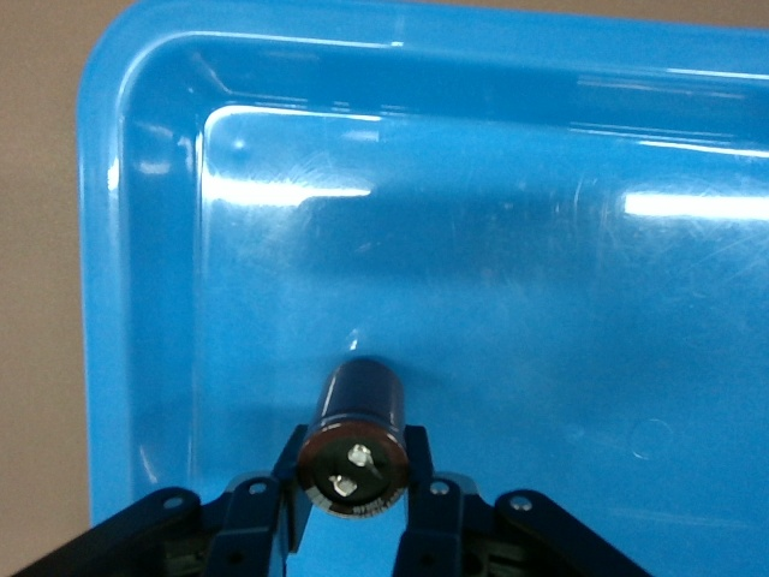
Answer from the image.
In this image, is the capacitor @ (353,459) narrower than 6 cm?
Yes.
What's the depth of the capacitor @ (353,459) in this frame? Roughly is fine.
Roughly 12 cm.
